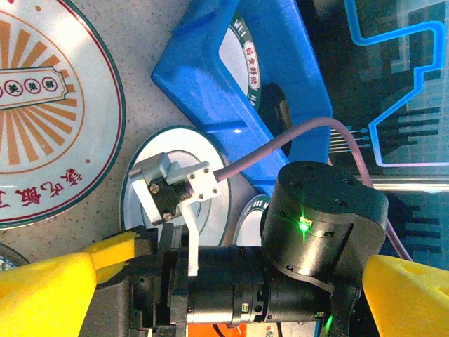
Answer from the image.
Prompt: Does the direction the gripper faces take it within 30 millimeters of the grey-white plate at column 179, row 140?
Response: no

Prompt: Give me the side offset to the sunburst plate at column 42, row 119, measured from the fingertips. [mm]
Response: left by 143 millimeters

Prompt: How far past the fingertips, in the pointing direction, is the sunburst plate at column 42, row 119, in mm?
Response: 131 millimeters

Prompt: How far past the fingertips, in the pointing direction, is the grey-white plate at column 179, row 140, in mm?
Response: 231 millimeters

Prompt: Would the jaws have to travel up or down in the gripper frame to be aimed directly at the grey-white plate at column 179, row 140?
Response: down

